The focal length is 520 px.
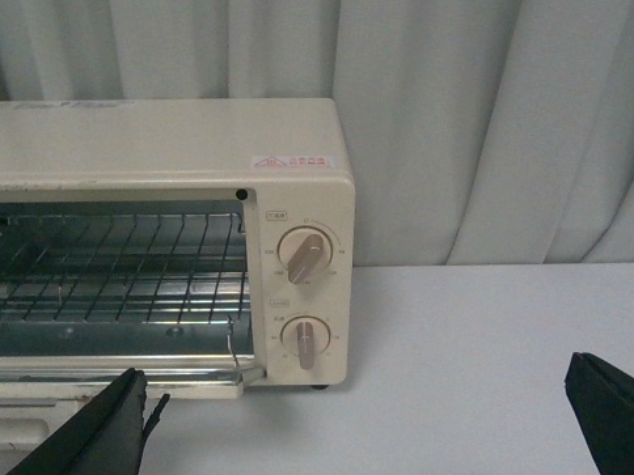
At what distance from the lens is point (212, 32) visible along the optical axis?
1.568ft

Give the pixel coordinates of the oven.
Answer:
(110, 156)

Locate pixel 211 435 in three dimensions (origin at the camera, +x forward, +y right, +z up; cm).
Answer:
(40.4, -8.4, -15.7)

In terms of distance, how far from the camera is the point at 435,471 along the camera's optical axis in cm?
38.2

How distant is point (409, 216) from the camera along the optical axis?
58.9 centimetres

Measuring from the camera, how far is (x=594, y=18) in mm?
457

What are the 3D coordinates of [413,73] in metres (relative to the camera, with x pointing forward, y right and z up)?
(0.500, 0.090, 0.154)

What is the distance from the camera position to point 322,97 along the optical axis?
51.6 cm

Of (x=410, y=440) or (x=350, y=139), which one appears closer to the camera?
(x=410, y=440)

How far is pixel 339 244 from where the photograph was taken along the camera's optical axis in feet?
1.157

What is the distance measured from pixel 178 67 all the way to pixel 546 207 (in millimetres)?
407

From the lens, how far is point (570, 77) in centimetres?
48.4

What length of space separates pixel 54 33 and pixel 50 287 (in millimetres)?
237

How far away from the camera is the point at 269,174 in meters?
0.337

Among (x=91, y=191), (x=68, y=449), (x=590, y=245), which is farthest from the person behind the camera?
(x=590, y=245)

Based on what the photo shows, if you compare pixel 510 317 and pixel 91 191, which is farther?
pixel 510 317

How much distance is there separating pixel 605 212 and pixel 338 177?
1.326ft

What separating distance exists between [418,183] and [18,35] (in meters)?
0.419
